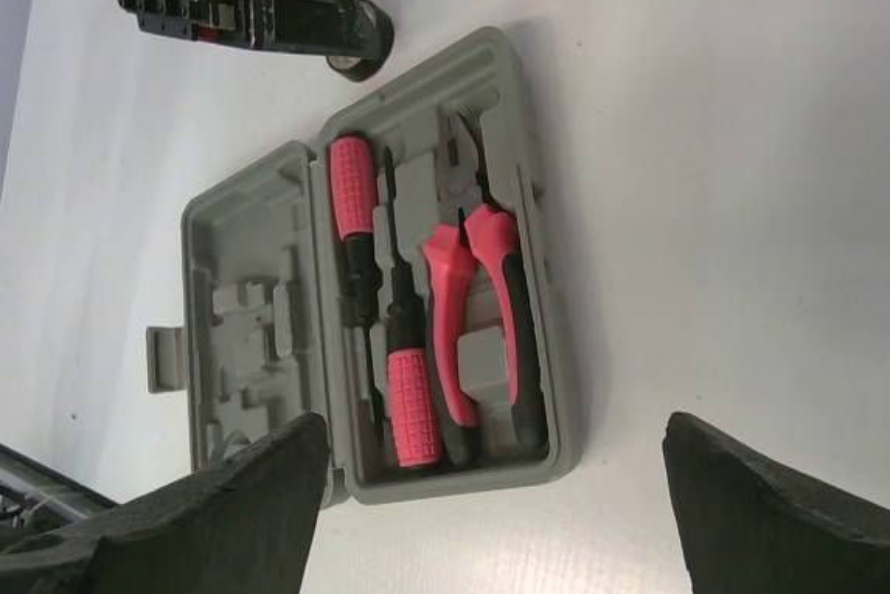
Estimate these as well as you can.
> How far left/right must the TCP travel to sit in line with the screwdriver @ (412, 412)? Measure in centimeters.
Just about 3.8 centimeters left.
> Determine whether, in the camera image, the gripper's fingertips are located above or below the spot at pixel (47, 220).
The gripper's fingertips appear below the spot at pixel (47, 220) in the camera image.
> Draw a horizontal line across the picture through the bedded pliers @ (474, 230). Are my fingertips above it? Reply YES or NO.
NO.
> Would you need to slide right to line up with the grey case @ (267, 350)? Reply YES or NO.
NO
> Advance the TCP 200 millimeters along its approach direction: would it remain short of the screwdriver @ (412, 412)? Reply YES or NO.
NO
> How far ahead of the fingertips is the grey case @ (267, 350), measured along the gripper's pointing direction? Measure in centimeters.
Looks like 13.7 centimeters.
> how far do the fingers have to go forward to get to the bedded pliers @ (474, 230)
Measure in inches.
Estimated 5.0 inches.
